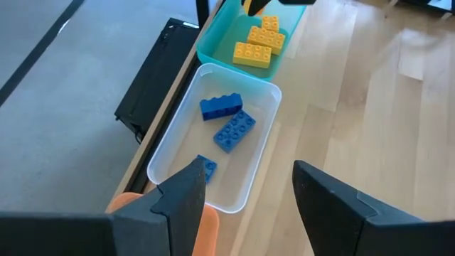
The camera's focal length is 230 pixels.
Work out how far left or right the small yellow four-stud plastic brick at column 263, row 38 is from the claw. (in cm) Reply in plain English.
Roughly 4.9 centimetres right for the small yellow four-stud plastic brick at column 263, row 38.
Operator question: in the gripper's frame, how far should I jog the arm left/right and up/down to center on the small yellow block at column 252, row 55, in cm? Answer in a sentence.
In the tool frame, pointing the fingers straight at the small yellow block at column 252, row 55 calls for a shift of 2.8 centimetres right and 4.1 centimetres up.
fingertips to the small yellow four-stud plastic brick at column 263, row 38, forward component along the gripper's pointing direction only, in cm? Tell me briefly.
Approx. 34.5 centimetres.
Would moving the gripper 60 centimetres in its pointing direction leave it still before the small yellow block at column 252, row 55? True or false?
false
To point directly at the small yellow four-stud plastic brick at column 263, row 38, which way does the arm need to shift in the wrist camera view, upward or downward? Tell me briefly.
Direction: up.
